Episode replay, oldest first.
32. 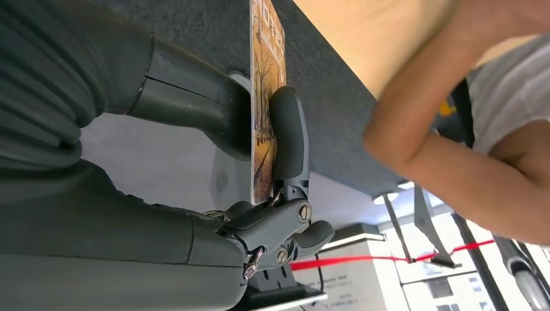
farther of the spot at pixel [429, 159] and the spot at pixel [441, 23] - The spot at pixel [429, 159].
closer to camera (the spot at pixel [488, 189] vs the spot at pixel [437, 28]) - The spot at pixel [437, 28].
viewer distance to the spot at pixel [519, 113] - 483mm.
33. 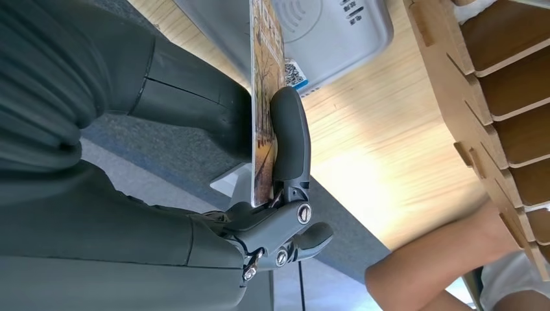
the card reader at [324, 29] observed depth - 145mm.
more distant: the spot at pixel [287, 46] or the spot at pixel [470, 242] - The spot at pixel [470, 242].
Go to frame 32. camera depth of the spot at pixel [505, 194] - 421mm.
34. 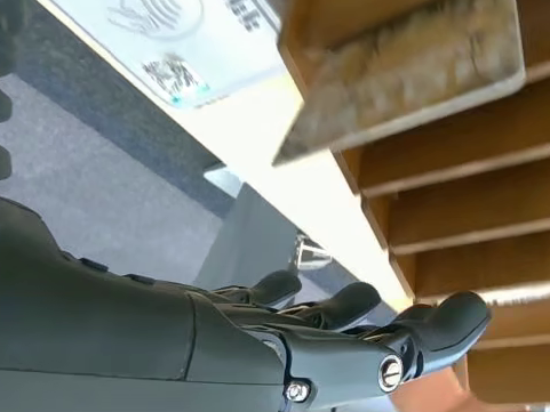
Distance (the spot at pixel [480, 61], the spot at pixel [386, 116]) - 20mm.
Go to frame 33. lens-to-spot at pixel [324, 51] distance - 155mm.
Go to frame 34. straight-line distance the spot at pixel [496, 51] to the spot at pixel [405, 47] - 30mm.
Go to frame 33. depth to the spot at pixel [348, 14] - 140mm.
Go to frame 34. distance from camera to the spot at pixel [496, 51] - 85mm.
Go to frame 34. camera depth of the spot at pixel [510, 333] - 178mm.
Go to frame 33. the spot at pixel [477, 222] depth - 346mm.
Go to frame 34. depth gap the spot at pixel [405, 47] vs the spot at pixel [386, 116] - 22mm.
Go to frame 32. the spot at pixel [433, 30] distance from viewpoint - 352mm.
